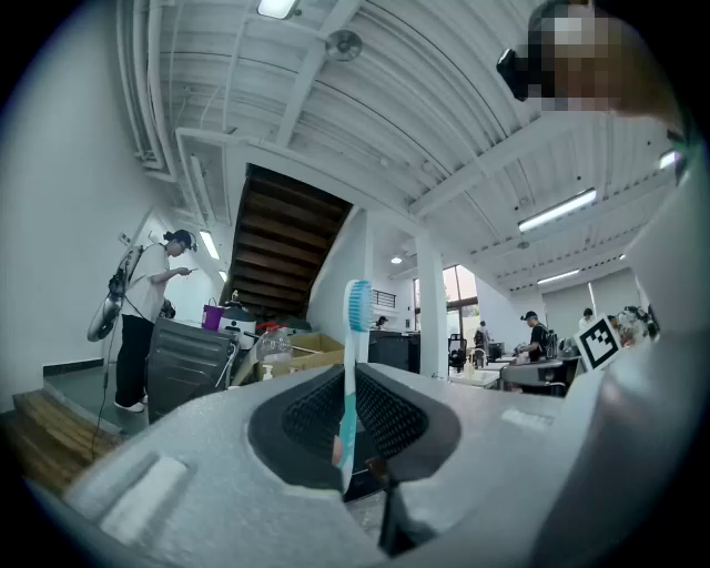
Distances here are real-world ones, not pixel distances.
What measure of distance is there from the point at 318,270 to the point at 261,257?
867 mm

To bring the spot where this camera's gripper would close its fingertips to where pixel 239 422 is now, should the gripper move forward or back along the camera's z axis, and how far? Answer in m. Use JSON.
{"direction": "back", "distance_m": 0.062}

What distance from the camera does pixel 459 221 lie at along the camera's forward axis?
2.220 meters

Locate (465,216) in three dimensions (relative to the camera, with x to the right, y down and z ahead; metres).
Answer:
(1.657, -0.964, 2.115)

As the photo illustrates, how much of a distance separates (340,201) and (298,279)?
1406 mm

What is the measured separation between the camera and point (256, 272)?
2.372 meters

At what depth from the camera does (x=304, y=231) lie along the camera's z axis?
2.171m

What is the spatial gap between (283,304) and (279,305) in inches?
3.29

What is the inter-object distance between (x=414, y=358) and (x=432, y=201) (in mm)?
1914

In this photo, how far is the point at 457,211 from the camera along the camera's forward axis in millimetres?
2043

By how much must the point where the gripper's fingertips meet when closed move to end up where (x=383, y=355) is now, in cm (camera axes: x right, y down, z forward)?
(29.3, 68.4, 147.0)

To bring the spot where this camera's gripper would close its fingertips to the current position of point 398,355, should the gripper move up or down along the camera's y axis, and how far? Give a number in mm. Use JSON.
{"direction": "down", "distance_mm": 742}

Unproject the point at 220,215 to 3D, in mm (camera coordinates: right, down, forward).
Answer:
(-2097, -1047, 2134)

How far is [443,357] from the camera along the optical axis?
1.625 meters

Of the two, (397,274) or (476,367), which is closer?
(476,367)

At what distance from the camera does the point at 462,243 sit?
8.987 feet

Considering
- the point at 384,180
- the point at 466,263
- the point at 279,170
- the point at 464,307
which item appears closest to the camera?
the point at 279,170

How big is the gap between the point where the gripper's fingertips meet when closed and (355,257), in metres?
1.806

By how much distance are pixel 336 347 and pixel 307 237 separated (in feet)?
5.038

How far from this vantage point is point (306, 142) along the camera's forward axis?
4.528ft

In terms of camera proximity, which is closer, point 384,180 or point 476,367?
point 384,180

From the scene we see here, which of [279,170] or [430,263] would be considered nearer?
[279,170]

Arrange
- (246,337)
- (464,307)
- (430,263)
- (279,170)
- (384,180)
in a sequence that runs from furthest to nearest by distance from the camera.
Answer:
1. (464,307)
2. (430,263)
3. (384,180)
4. (246,337)
5. (279,170)

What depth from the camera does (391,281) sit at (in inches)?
282.33

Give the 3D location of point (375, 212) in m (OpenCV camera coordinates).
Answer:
(0.269, -0.841, 1.926)

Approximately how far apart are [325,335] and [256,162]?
179.3cm

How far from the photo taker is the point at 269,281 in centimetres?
244.6
